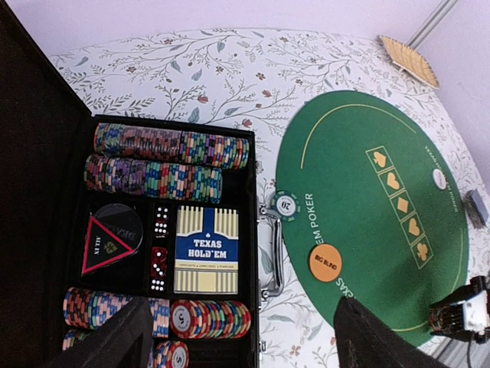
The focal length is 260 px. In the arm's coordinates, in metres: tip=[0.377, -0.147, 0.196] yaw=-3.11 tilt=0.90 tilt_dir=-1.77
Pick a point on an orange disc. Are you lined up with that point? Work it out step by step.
Orange disc: pixel (325, 258)
Spot straight below the gripper: (199, 299)
Offset right in the image ≈ 0.161 m
Offset up in the image ≈ 0.046 m
Image right, in the arm's axes = (cos(yaw), sin(yaw)) = (cos(-3.11), sin(-3.11)) = (-1.000, -0.032)
Image up, in the arm's axes = (-sin(yaw), cos(yaw)) = (0.032, -1.000)
Move = offset right · image right + offset up · image up = 0.161 · (-1.000, -0.032) + 0.046 · (0.032, -1.000) = (-0.160, -0.051) m
New position = tip + move = (0.377, -0.147) + (-0.160, -0.051) = (0.217, -0.198) m
Length of the move = √((-0.160)² + (-0.051)²) = 0.168 m
Lined up (within 0.02 m)? 0.168 ≥ 0.02, so no
